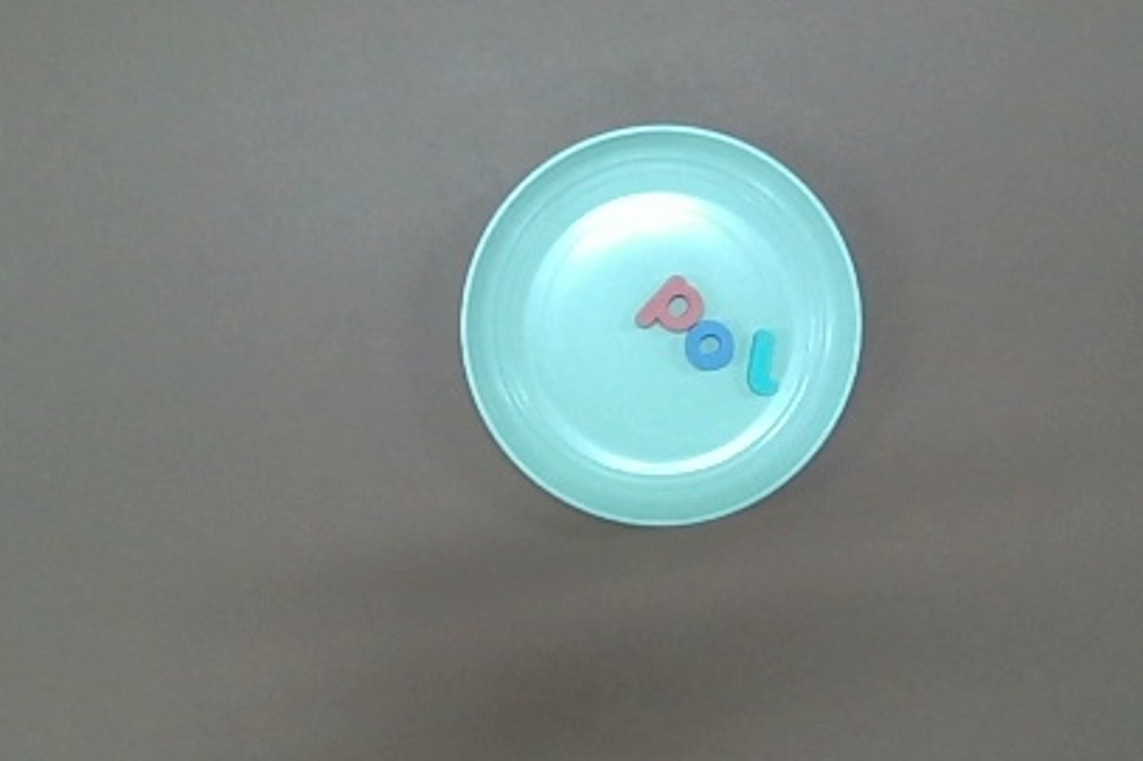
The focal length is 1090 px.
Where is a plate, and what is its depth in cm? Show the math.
Position in the image: (661, 287)
Edges: (461, 325), (860, 325)
Span in pixels = 860 - 461 = 399 px
Actual span: about 19.7 cm
Depth = focal length * actual span / span in pixels = 1090 * 19.7 / 399 = 53.8 cm
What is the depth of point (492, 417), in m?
0.539
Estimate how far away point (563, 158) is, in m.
0.523
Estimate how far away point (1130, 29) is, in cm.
54.9
